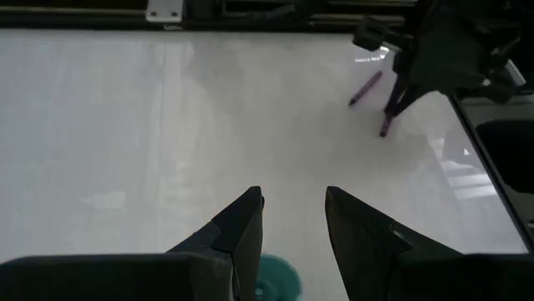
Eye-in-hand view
**Question:** How far forward must the end effector still travel before its fingertips draw level with the teal basket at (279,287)?
**Answer:** 0.092 meters

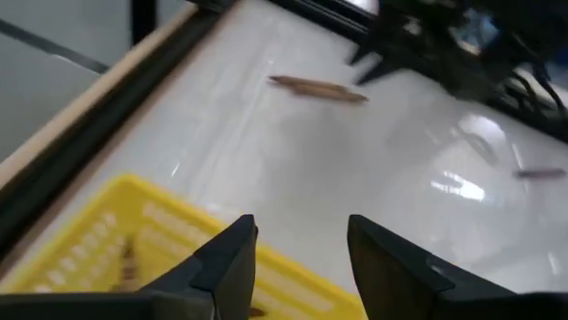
**Question:** How far forward must the end effector still travel before its fingertips draw level with the yellow basket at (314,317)?
**Answer:** 0.052 meters

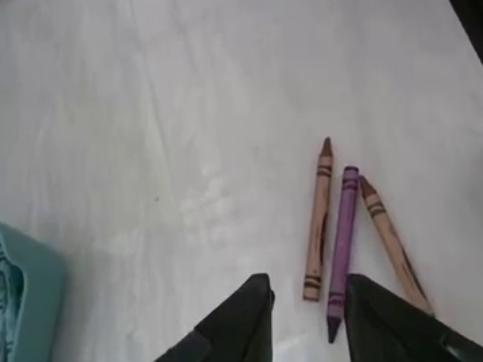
**Question:** How far forward must the end effector still travel before its fingertips draw level with the purple crayon at (351,173)?
**Answer:** 0.139 meters

